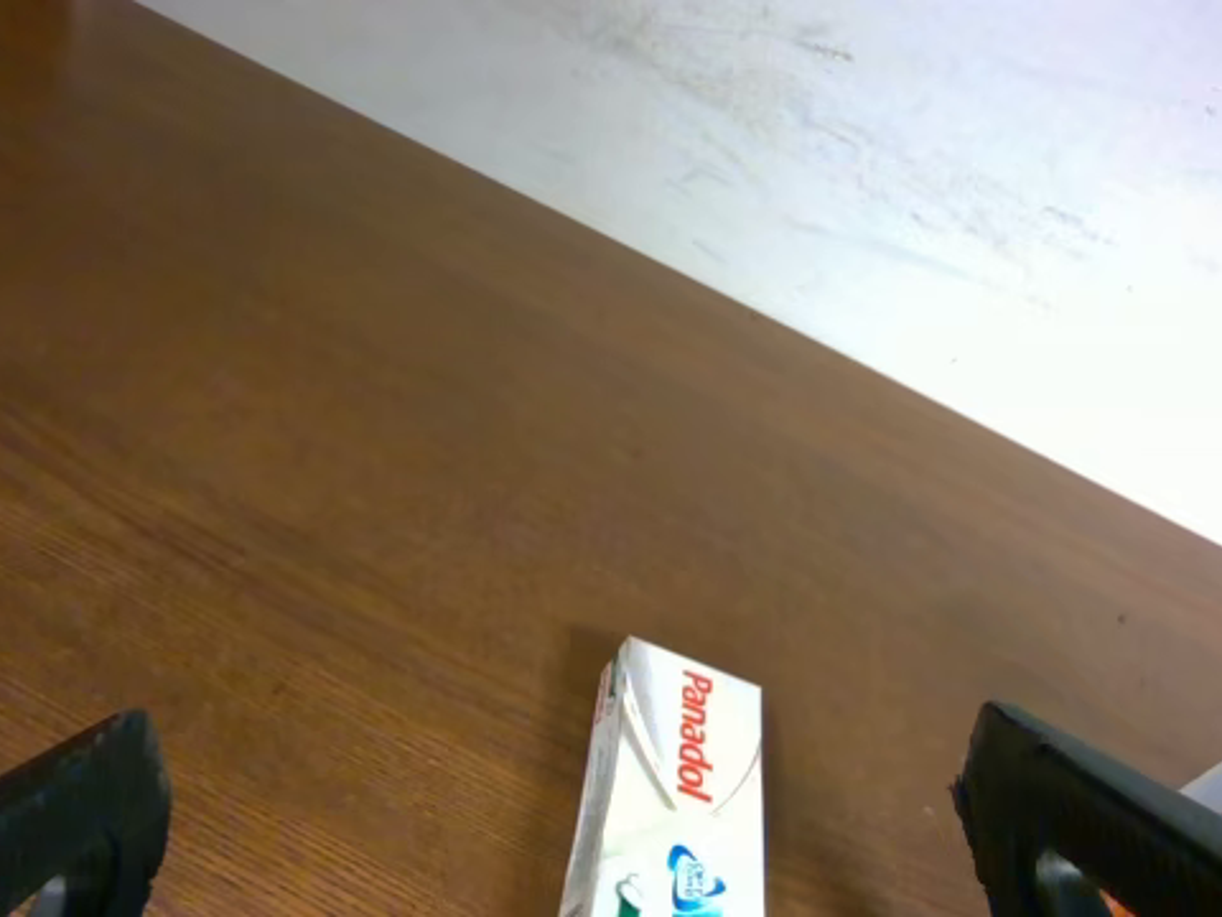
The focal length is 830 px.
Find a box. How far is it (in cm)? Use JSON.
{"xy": [668, 826], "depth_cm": 23.2}
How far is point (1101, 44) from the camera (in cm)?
46.5
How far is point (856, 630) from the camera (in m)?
0.374
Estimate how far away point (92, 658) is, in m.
0.239
